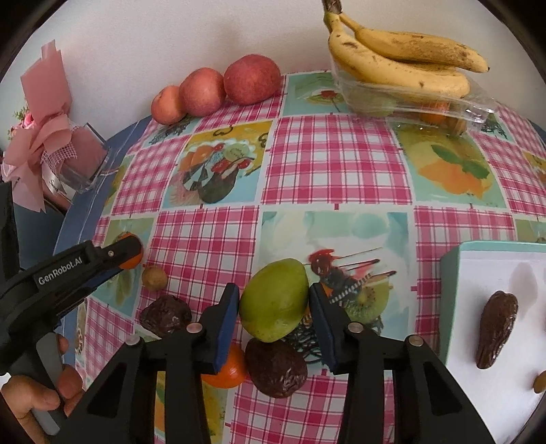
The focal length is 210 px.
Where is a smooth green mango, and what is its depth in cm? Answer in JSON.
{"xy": [273, 304], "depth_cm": 10.1}
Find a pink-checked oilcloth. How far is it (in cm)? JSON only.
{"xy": [334, 154], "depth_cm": 17.2}
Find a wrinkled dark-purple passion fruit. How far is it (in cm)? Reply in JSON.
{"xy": [276, 367], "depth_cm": 10.2}
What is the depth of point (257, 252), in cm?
16.1
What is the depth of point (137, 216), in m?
0.222
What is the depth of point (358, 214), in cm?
14.6
